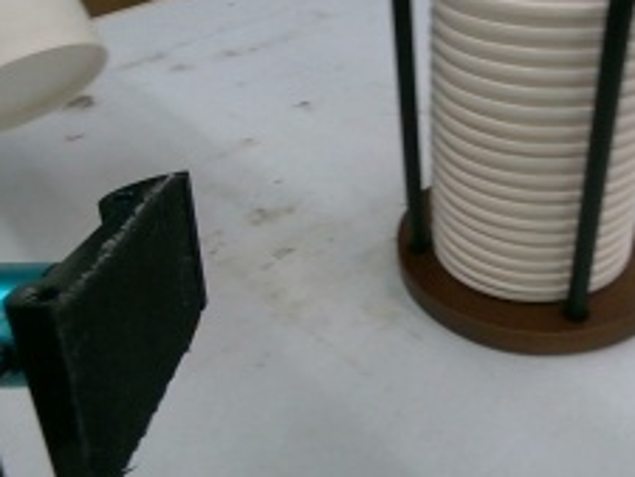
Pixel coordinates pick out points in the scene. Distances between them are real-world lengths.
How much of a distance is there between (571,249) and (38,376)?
0.16 m

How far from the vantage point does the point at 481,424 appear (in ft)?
0.58

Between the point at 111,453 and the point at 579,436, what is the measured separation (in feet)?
0.46

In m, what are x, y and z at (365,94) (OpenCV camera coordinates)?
(0.030, -0.089, 0.377)

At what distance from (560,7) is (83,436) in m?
0.13

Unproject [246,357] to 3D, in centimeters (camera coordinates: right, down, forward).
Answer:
(-2.4, 4.1, 21.6)

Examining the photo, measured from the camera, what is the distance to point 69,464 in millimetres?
74

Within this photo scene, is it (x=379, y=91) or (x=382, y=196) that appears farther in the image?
(x=379, y=91)

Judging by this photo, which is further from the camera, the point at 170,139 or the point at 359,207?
the point at 170,139

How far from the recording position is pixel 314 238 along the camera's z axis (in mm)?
266

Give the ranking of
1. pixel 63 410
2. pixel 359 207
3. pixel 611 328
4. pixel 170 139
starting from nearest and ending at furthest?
pixel 63 410 → pixel 611 328 → pixel 359 207 → pixel 170 139

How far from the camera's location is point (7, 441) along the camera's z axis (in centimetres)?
20.4

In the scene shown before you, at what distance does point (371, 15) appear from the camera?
1.640 ft

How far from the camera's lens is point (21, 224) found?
310mm

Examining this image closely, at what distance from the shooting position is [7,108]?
194mm

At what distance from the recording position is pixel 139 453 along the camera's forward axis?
191mm

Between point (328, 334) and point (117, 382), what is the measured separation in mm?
142

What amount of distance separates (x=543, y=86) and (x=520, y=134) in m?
0.01

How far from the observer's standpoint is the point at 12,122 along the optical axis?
0.21 metres

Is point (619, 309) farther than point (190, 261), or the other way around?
point (619, 309)

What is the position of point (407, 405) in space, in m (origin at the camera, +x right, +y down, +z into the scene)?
(0.028, 0.052, 0.188)

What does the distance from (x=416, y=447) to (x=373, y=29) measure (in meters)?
0.37

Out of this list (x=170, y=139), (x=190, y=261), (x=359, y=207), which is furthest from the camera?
(x=170, y=139)
